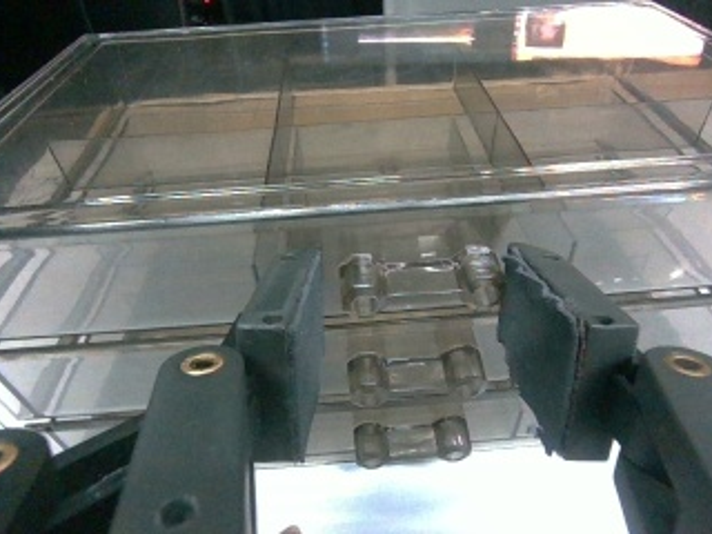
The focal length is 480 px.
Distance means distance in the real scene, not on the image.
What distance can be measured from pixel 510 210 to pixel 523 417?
8.6 cm

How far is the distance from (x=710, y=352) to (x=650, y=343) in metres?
0.030

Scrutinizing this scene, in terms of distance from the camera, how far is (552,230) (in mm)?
90

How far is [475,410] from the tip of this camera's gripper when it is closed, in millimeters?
56

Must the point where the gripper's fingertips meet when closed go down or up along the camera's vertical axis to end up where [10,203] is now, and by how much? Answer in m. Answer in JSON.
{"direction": "up", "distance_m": 0.024}

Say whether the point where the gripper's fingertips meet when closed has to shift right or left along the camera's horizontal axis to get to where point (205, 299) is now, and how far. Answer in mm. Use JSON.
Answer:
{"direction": "left", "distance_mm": 48}

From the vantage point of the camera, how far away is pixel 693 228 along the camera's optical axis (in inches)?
4.21

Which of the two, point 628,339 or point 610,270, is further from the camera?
point 610,270

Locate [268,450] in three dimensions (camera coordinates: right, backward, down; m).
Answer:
(-0.014, -0.078, 0.029)

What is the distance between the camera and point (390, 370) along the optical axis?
0.129 meters

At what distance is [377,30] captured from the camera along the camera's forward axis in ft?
0.669

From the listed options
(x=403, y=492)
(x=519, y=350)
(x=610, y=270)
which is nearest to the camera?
(x=519, y=350)

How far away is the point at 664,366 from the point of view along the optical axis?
2.58 inches

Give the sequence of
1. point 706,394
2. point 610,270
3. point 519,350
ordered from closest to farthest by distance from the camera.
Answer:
1. point 706,394
2. point 519,350
3. point 610,270

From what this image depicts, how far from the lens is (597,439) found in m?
0.076

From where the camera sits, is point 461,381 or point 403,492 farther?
point 403,492

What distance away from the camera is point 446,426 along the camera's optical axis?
0.488 ft

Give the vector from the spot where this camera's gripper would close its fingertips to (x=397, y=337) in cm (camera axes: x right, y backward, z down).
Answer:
(-0.2, -1.1, 1.0)

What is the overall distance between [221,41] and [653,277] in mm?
180

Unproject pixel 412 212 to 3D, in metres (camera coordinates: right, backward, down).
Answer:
(0.012, -0.100, -0.011)

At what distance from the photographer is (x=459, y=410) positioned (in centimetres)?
14.7

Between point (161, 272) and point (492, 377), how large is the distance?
90 millimetres

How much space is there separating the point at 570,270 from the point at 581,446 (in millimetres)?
29

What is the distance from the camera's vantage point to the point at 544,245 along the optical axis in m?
0.092

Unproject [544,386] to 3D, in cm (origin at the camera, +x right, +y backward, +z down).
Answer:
(3.2, -8.0, 2.0)

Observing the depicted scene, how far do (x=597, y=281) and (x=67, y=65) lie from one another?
0.188m

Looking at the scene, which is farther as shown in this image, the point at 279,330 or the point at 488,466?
the point at 488,466
